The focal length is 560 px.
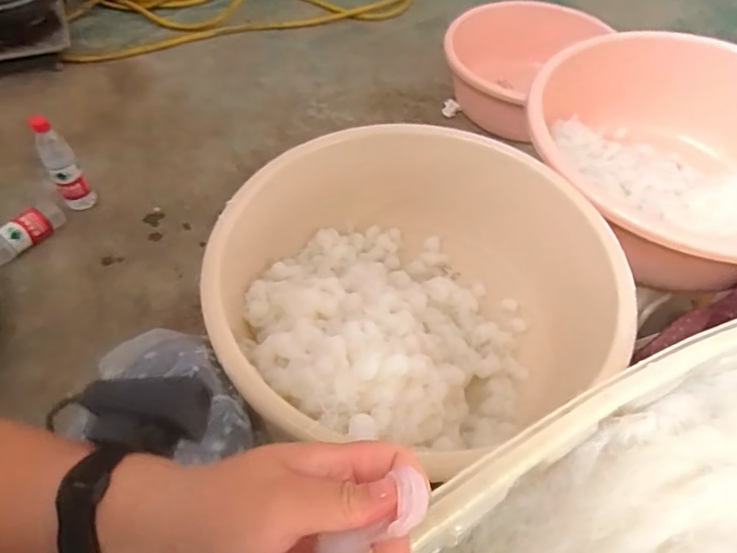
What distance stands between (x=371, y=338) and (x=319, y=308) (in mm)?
104

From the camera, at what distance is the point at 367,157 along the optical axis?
0.756 metres

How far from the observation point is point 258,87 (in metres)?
1.505

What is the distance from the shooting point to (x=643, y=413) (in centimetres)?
54.2

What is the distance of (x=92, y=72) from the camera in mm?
1512

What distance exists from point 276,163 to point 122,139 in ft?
2.778

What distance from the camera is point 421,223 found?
32.63 inches

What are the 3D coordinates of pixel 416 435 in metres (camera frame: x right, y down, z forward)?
(0.047, 0.153, 0.539)

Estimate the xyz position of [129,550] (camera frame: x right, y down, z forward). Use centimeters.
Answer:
(-11.4, 13.0, 26.7)

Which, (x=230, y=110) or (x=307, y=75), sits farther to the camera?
(x=307, y=75)

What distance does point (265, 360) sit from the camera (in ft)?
1.971

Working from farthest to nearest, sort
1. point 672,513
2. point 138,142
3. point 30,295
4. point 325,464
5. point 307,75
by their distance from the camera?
point 307,75, point 138,142, point 30,295, point 672,513, point 325,464

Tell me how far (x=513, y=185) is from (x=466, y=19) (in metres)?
0.821

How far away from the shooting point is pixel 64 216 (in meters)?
1.203

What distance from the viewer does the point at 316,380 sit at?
1.753ft

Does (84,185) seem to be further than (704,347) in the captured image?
Yes

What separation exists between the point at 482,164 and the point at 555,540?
49.1 cm

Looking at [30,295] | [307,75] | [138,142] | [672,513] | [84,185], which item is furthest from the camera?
[307,75]

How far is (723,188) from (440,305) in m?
0.412

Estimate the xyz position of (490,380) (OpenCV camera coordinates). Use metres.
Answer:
(0.150, 0.127, 0.685)

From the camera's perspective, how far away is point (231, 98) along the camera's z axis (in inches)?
59.13

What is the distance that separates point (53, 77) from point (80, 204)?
0.515m

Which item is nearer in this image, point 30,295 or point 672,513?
point 672,513
